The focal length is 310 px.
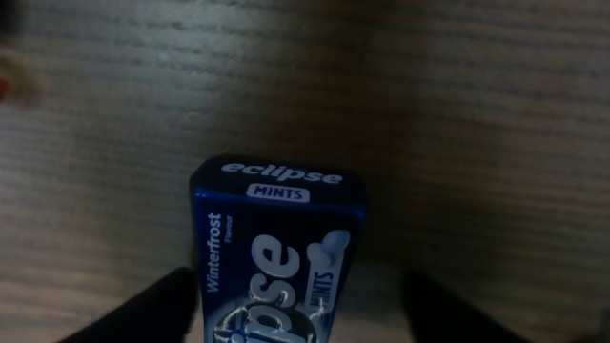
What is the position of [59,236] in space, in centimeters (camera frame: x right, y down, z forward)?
(-7.5, 1.9, 9.5)

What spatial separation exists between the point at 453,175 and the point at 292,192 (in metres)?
0.045

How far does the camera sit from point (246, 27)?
0.240ft

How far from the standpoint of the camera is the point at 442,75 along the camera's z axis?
0.074m

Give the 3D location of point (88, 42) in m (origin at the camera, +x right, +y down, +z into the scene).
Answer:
(-0.053, -0.032, 0.076)

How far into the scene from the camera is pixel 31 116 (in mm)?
81

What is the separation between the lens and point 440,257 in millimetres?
91

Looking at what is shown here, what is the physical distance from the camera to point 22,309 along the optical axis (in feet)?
0.340

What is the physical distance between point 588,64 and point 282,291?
0.295 feet

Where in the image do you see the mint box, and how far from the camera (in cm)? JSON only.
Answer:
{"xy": [281, 237], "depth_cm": 6.8}

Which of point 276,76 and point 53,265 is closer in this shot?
point 276,76

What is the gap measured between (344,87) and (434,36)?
0.075ft

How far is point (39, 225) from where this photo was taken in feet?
0.303

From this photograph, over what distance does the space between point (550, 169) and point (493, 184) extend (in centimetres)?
1.6

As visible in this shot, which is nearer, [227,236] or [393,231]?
[227,236]

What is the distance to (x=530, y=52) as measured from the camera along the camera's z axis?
73 mm

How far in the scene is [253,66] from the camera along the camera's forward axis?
7.6 centimetres

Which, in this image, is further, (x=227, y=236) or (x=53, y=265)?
(x=53, y=265)
